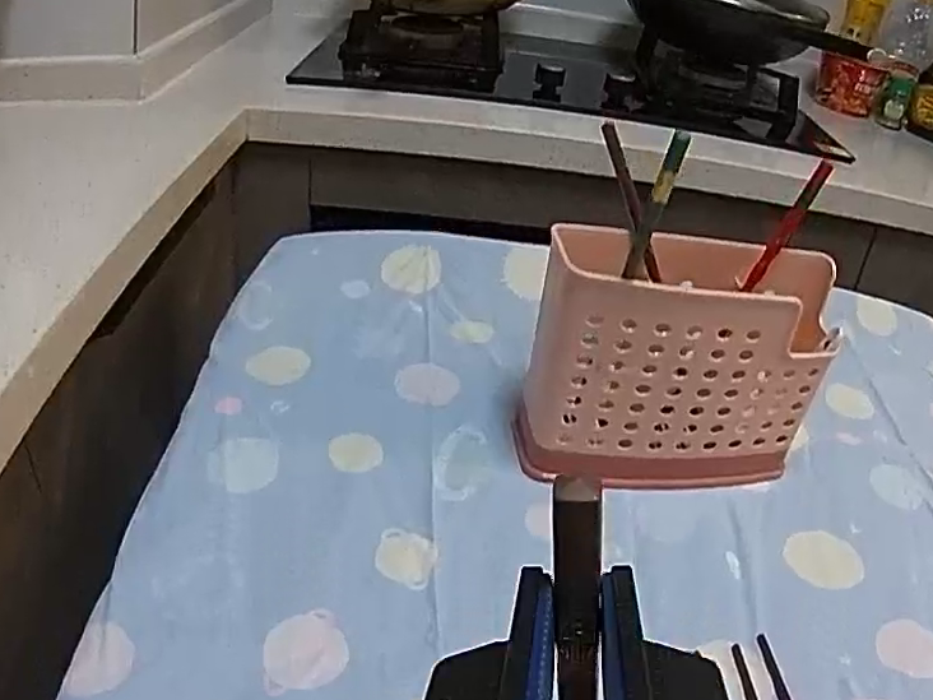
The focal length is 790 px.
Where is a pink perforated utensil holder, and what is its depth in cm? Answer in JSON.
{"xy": [648, 388], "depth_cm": 45.6}
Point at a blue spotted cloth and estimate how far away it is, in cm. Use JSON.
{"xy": [335, 525], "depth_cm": 41.8}
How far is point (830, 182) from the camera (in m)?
0.913
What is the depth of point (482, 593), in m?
0.403
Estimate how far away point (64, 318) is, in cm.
43.5
